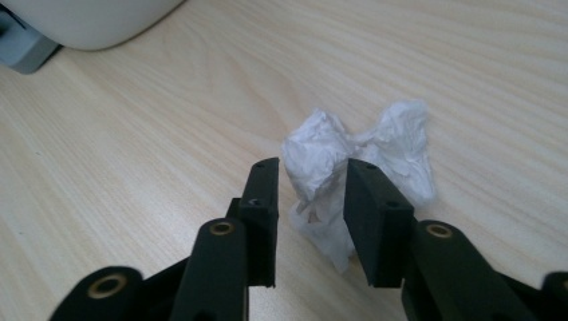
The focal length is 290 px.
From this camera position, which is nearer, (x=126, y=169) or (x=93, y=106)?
(x=126, y=169)

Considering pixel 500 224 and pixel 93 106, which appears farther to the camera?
pixel 93 106

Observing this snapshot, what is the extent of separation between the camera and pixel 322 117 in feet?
0.364

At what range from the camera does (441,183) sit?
128mm

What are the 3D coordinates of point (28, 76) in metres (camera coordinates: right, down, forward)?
(-0.173, -0.057, 0.196)

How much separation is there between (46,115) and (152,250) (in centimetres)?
12.0

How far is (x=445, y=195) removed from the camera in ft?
0.412

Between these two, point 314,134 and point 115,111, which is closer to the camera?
point 314,134

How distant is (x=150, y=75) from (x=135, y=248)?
0.103 meters

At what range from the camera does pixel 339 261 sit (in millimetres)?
100

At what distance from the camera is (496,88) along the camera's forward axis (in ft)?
0.459

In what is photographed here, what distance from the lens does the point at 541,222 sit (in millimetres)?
116

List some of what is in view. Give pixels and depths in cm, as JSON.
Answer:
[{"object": "crumpled white tissue", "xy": [319, 158], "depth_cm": 10.4}]

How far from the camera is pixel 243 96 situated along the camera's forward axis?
6.37 inches

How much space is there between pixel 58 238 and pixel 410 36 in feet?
0.705

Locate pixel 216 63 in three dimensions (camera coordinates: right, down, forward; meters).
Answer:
(-0.040, -0.058, 0.174)

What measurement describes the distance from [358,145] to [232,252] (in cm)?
8.3

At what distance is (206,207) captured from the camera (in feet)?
0.464
